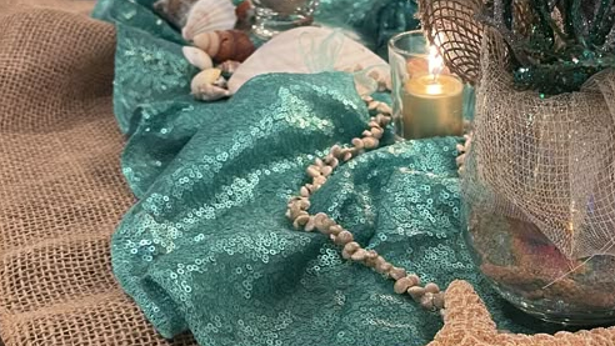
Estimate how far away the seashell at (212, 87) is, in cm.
85.2
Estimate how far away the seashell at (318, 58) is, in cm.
88.2
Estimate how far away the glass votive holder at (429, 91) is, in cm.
77.9
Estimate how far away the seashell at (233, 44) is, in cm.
92.6
